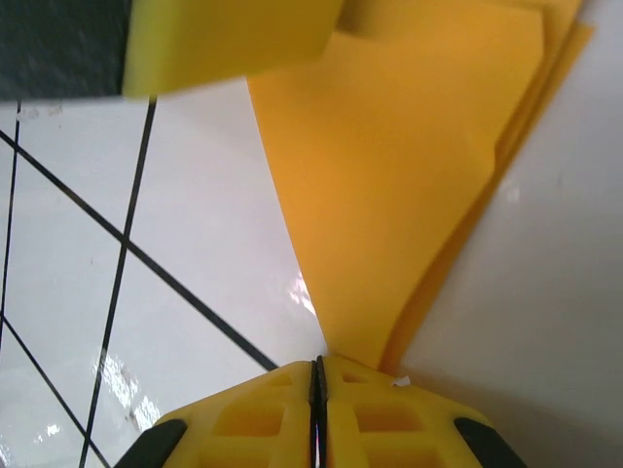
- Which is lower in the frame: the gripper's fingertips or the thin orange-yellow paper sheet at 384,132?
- the gripper's fingertips
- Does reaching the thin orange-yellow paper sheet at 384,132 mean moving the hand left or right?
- right
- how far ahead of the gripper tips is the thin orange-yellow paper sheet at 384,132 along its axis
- 1.4 centimeters
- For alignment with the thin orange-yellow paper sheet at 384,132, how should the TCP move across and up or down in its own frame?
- right 1.3 centimeters, then up 5.6 centimeters
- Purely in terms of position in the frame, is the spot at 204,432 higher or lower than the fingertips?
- lower
